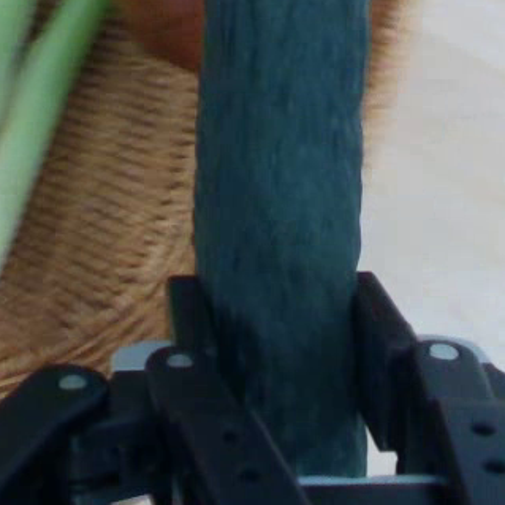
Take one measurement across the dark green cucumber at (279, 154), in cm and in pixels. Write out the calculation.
Actual size ≈ 3.0 cm
Opposite edges: (197, 151), (362, 158)
Apparent size = √((362 - 197)² + (158 - 151)²) = 165 px
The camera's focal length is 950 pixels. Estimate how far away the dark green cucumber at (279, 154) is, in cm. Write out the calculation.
Distance from the camera = focal length · actual size / apparent size = 950 · 3.0 / 165 = 17.3 cm
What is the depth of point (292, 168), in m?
0.171
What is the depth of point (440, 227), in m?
0.377
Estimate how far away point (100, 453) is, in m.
0.142
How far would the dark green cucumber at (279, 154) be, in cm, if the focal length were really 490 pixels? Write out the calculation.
Distance from the camera = focal length · actual size / apparent size = 490 · 3.0 / 165 = 8.9 cm
